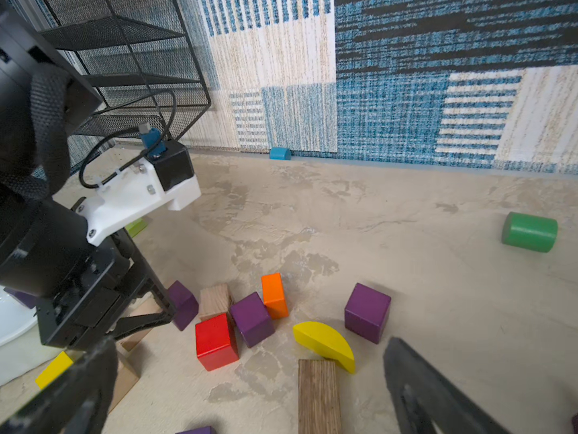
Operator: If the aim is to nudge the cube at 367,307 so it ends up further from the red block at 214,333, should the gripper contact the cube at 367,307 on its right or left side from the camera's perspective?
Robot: Left.
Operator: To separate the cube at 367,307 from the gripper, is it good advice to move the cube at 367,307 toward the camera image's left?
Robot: No.
